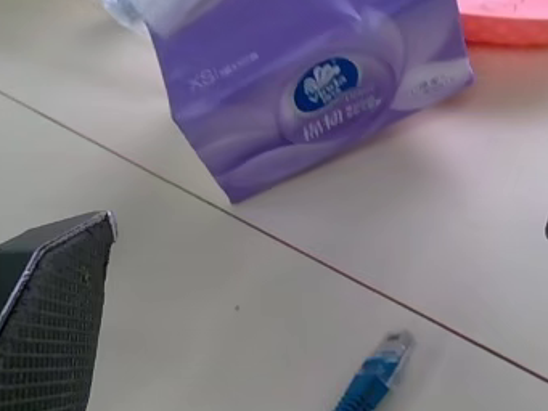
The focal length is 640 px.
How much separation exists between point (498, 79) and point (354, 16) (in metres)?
0.10

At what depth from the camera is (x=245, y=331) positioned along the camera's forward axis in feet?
0.84

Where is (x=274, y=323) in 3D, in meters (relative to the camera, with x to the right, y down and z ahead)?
(0.000, 0.048, 0.257)

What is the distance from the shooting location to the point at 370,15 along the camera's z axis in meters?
0.29

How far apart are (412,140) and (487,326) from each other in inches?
4.60

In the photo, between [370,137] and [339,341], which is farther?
[370,137]

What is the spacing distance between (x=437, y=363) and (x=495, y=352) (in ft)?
0.07

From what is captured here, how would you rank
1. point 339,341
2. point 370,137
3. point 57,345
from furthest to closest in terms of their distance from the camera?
point 370,137
point 339,341
point 57,345

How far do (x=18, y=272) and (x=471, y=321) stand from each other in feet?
0.66

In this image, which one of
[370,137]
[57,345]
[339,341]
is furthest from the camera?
[370,137]

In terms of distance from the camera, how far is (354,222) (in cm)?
29.0

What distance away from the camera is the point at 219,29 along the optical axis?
0.966 feet

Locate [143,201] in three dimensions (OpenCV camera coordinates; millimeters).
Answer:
(-66, -2, 321)

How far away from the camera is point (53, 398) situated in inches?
2.90

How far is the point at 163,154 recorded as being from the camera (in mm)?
344

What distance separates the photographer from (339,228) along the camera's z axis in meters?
0.29

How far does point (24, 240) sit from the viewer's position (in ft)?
0.27

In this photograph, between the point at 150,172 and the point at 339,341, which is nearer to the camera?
the point at 339,341

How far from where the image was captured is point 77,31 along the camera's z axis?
47.0cm

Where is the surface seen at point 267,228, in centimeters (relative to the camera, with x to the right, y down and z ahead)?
(-0.3, 1.1, 29.5)

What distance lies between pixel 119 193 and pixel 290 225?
0.09 m

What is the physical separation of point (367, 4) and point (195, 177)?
0.392ft

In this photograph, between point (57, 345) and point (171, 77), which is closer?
point (57, 345)
